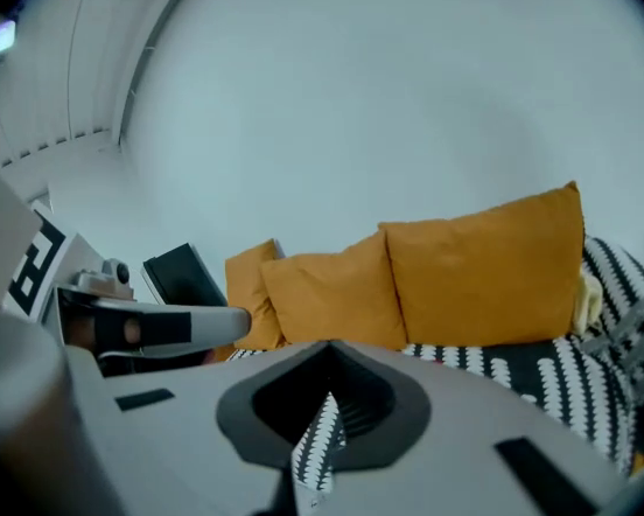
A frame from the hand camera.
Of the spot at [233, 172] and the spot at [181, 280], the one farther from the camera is the spot at [181, 280].
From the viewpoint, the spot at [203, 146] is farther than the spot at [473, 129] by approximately 40 cm.
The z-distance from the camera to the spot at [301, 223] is 68 cm.
